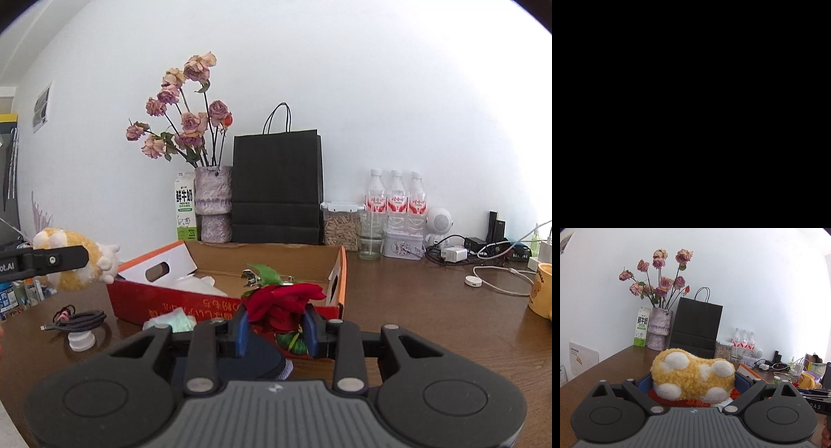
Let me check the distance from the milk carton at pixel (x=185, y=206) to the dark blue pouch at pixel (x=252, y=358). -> ~0.707 m
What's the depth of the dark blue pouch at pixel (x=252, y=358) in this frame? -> 0.195 m or so.
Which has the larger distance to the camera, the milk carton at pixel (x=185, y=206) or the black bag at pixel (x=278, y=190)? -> The milk carton sits farther back.
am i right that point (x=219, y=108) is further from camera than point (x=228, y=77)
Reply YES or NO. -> NO
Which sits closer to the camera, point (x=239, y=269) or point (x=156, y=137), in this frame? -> Point (x=239, y=269), I think.
